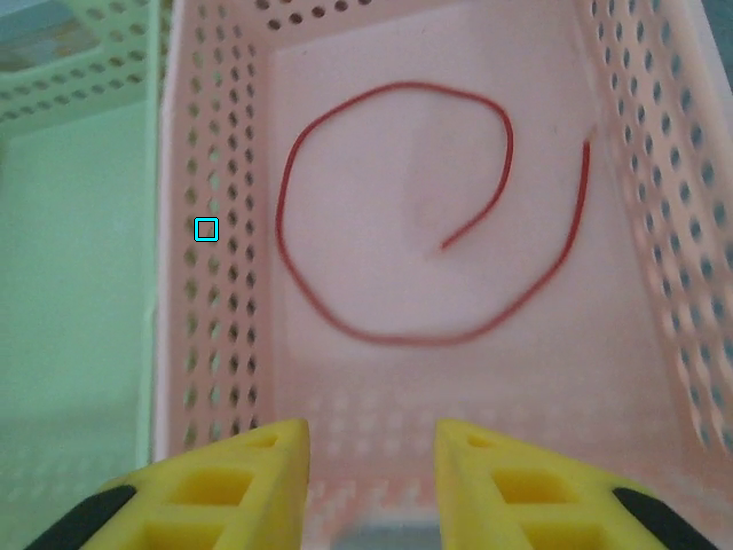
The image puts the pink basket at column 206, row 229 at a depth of 0.21 metres.
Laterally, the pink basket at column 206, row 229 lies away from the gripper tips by 0.08 metres left.
